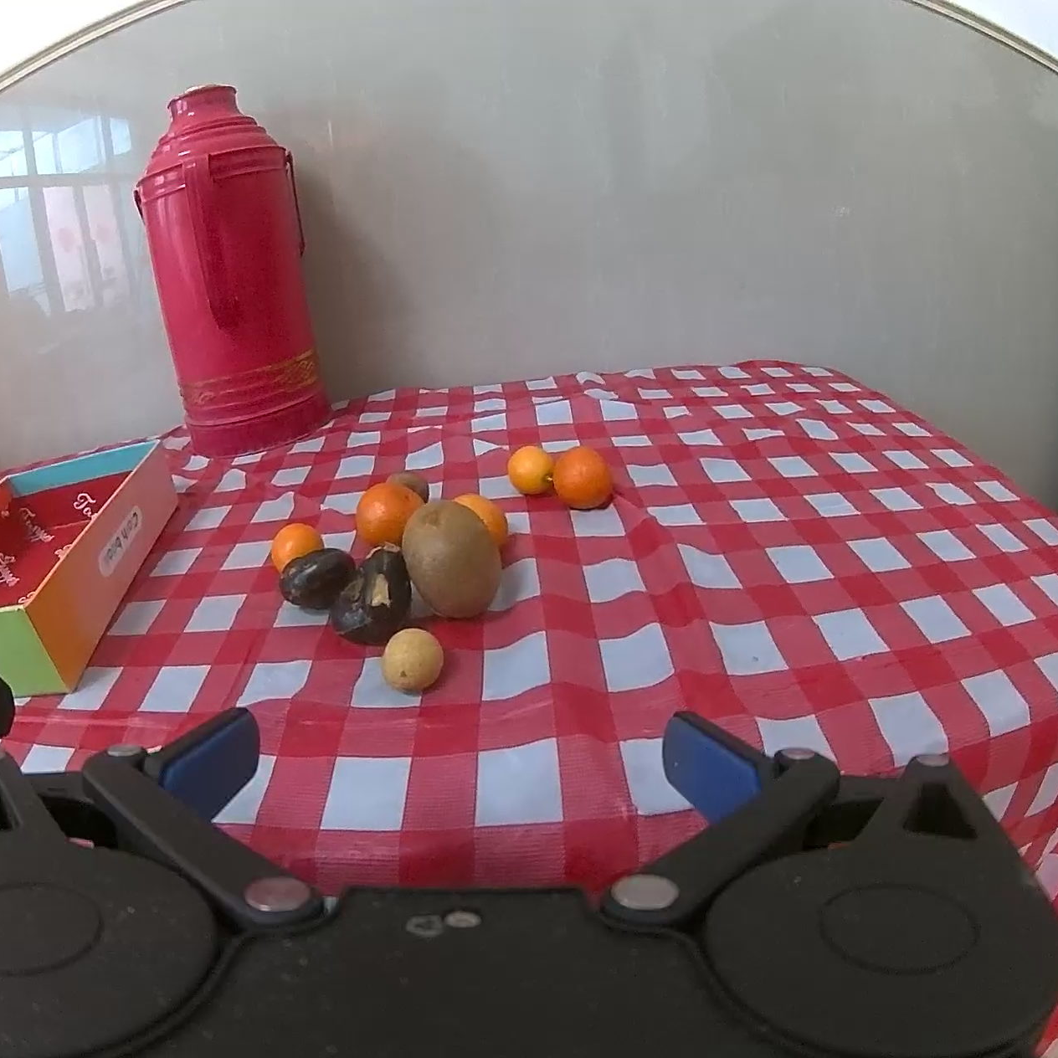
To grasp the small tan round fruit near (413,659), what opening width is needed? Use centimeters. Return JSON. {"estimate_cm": 2.7}
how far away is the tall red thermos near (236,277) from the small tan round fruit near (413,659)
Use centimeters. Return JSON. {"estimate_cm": 39.7}
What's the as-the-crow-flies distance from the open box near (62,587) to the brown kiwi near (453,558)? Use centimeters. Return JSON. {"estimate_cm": 20.8}
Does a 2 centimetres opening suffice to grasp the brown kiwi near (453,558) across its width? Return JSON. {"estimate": false}
